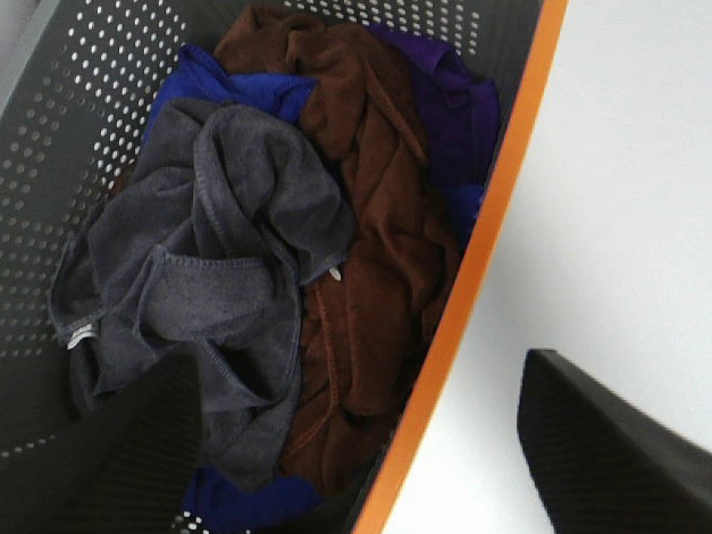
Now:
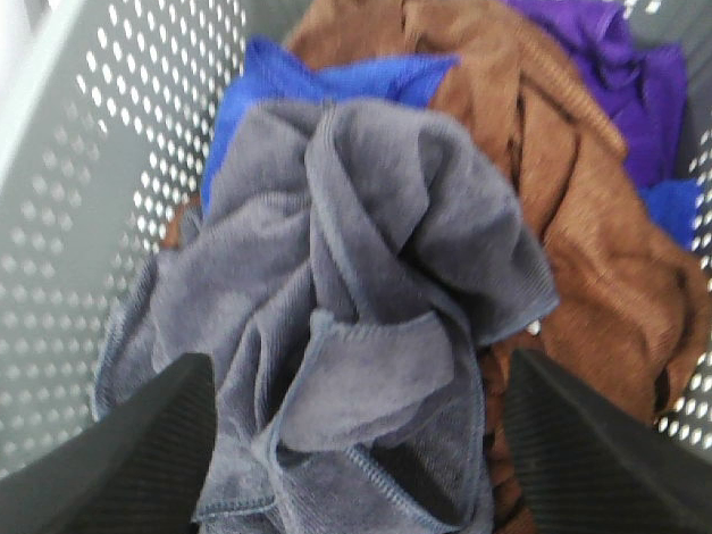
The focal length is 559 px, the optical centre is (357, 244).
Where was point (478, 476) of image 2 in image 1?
[292, 372]
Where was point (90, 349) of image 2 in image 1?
[49, 264]
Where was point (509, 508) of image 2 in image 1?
[311, 395]
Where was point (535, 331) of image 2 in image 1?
[338, 278]
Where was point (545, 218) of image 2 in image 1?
[365, 202]
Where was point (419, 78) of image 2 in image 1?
[294, 90]
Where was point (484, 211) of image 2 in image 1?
[315, 193]
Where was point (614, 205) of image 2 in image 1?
[402, 197]
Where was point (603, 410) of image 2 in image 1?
on the gripper
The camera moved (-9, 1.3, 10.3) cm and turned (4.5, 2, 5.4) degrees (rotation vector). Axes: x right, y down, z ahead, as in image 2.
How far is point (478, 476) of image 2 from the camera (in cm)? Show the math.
Match in image 1: (292, 372)
Lens distortion: small
With the camera's turn undone = (292, 372) rotated by (-4.5, -2, -5.4) degrees = (285, 426)
Shift in x = 285 - 478 = -193 px
Pixels from centre = 285 - 357 = -72 px
Depth = (focal length * move right - pixels from centre * move ahead) / shift = (559 * (-9) - (-72) * 10.3) / (-193) = (-5031 - (-741.6)) / (-193) = -4289.4 / (-193) = 22.2 cm
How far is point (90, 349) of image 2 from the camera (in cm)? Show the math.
Match in image 1: (49, 264)
Lens distortion: small
With the camera's turn undone = (49, 264) rotated by (-4.5, -2, -5.4) degrees = (26, 340)
Shift in x = 26 - 90 = -64 px
Pixels from centre = 26 - 357 = -331 px
Depth = (focal length * move right - pixels from centre * move ahead) / shift = (559 * (-9) - (-331) * 10.3) / (-64) = (-5031 - (-3409.3)) / (-64) = -1621.7 / (-64) = 25.3 cm
